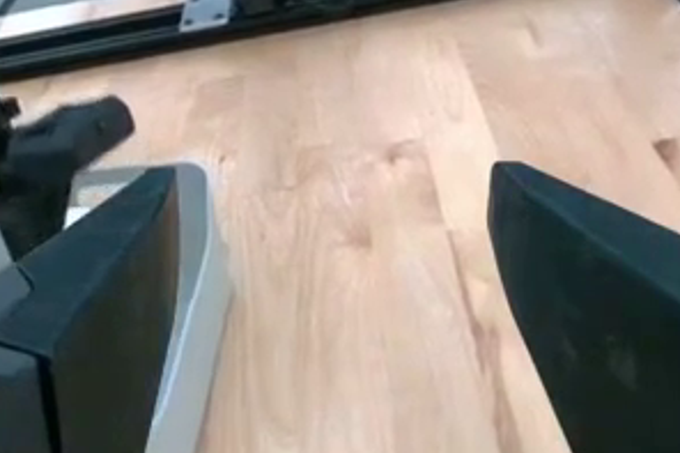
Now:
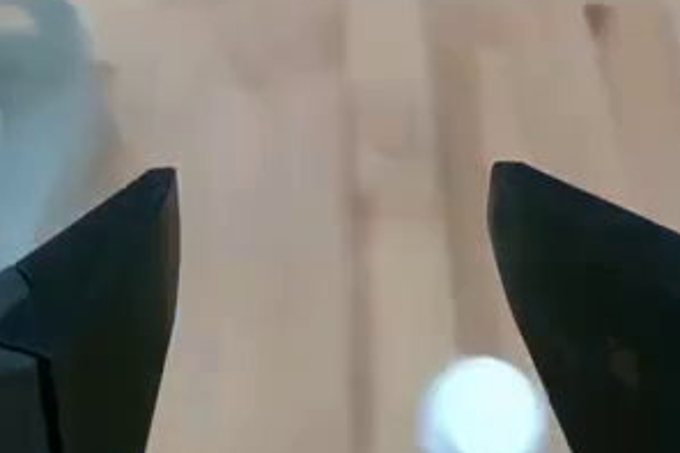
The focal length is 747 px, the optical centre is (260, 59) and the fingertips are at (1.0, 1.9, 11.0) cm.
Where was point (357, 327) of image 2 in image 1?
[502, 435]
